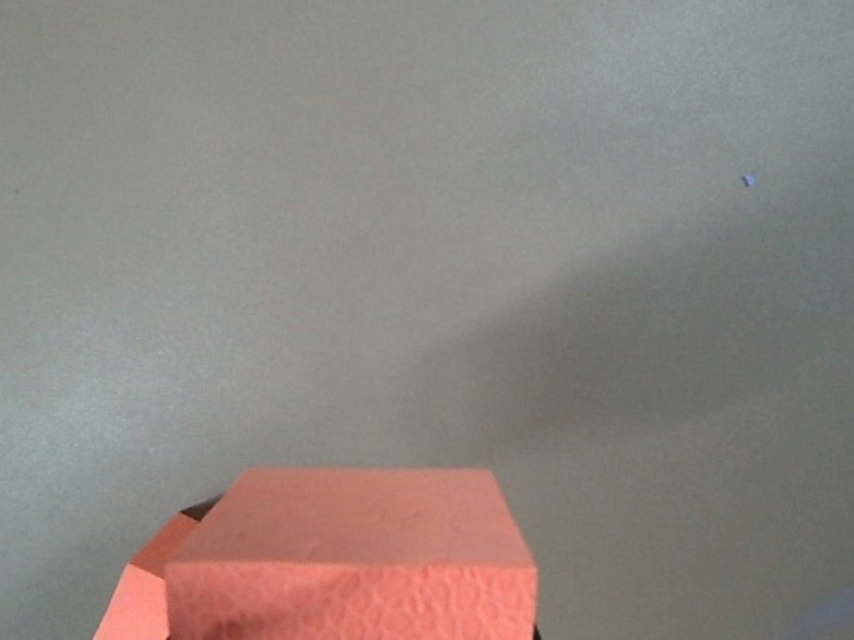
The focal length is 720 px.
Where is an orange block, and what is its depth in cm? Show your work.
Location: (351, 605)
Edge pixels: (172, 638), (532, 638)
Apparent span = 532 - 172 = 360 px
Real span ≈ 5.8 cm
Depth = focal length · real span / apparent span = 720 · 5.8 / 360 = 11.6 cm
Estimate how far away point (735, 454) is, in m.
0.318
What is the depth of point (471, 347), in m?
0.313
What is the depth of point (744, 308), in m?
0.308
